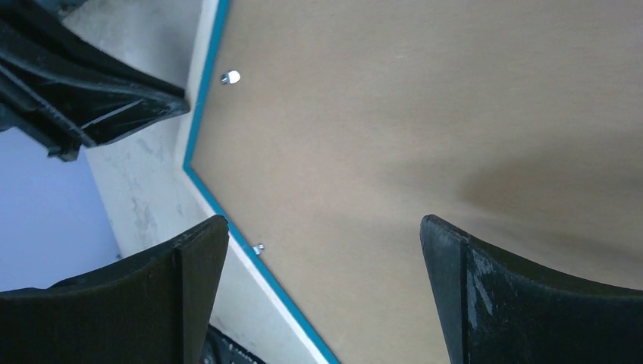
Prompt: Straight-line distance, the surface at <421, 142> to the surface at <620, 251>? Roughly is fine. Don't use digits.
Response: ninety-three millimetres

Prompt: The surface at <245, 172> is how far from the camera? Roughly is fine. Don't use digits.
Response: two hundred seventy-three millimetres

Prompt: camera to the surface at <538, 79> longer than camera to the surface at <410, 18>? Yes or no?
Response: no

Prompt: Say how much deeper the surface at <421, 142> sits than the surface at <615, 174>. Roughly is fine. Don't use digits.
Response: fifty millimetres

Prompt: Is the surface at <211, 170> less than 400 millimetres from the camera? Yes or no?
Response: yes

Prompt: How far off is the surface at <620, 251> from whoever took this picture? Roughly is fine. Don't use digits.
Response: one hundred twenty-eight millimetres

